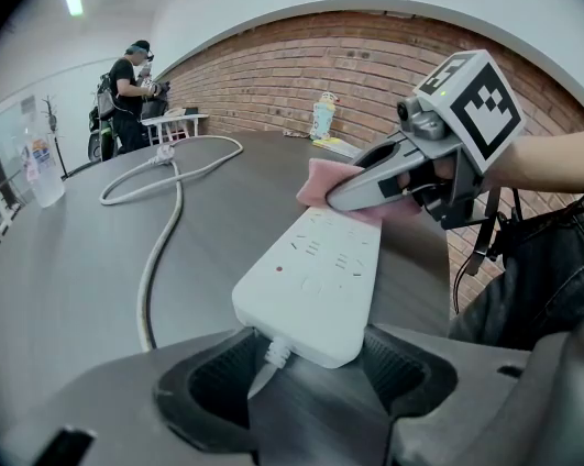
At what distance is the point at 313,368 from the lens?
0.284ft

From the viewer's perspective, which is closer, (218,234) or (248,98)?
(218,234)

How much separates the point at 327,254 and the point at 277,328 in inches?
2.65

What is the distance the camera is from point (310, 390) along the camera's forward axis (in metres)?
0.075

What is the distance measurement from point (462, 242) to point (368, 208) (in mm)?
742

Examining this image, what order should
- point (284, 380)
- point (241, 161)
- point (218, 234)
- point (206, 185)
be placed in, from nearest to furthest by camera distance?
1. point (284, 380)
2. point (218, 234)
3. point (206, 185)
4. point (241, 161)

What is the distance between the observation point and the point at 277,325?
83 mm

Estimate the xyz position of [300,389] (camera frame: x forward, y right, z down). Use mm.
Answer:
(76, 3, 94)

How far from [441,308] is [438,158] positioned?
0.150 m

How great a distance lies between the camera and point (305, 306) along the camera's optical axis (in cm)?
9.2

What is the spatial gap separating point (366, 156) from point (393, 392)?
20.2 centimetres

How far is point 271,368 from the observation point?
0.269ft

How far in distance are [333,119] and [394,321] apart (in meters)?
0.909

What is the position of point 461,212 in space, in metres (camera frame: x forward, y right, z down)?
(0.119, 0.169, -0.025)

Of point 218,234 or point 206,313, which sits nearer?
point 206,313

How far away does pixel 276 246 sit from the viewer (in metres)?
0.127

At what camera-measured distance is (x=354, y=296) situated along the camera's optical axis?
101 mm

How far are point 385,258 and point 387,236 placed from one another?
0.050m

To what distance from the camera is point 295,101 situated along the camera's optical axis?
2.716ft

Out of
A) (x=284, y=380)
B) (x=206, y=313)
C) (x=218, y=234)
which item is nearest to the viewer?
(x=284, y=380)

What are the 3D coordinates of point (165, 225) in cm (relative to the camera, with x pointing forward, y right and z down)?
(17.0, -14.5, -1.0)

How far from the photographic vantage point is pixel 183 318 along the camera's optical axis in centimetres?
10.1

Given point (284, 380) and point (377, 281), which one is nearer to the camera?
point (284, 380)
